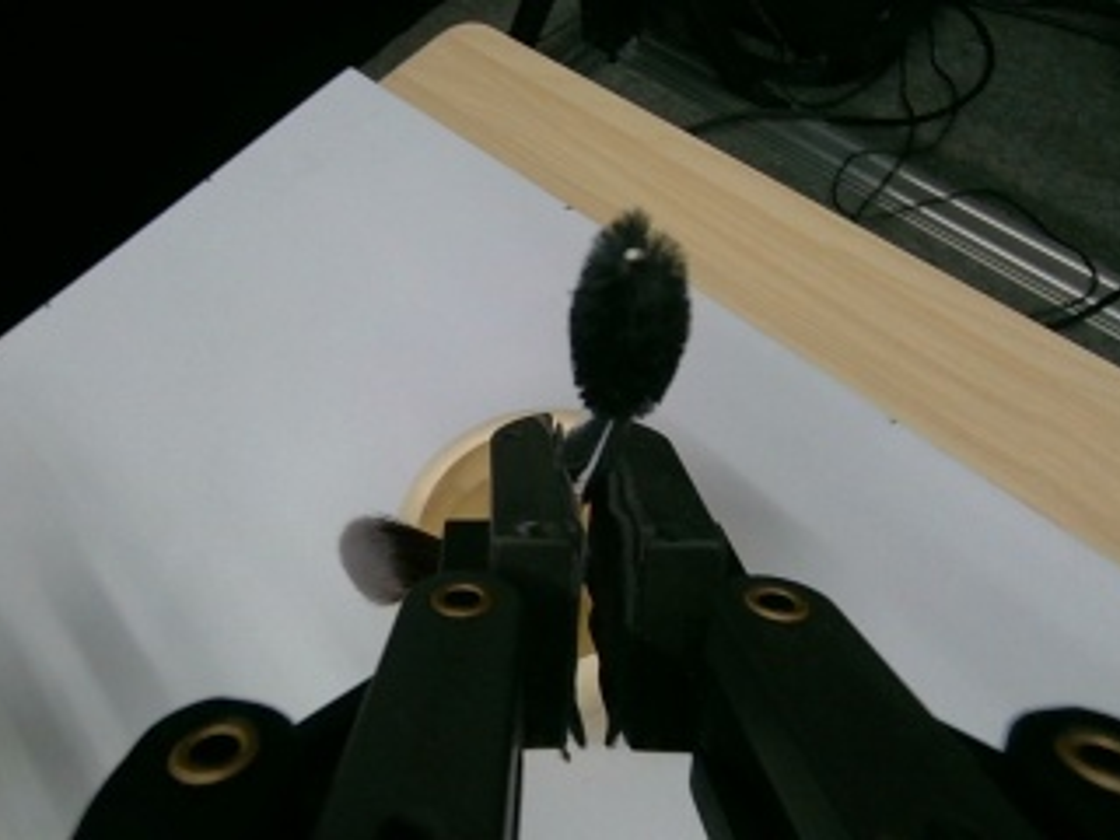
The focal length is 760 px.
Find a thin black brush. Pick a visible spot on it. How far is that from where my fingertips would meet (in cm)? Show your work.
Where the fingertips would meet: pixel (556, 464), depth ≈ 11.2 cm
Thin black brush: pixel (390, 551), depth ≈ 21.6 cm
Ahead = object depth − fingertip depth = 21.6 − 11.2 = 10.4 cm
Right of the fingertips ≈ -3.9 cm
Down from the fingertips ≈ 3.1 cm
Straight-line distance = √(ahead² + right² + down²) = √(10.4² + (-3.9)² + 3.1²) = 11.5 cm
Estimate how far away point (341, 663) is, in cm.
33.1
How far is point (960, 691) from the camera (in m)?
0.28
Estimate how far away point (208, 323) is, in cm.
43.7
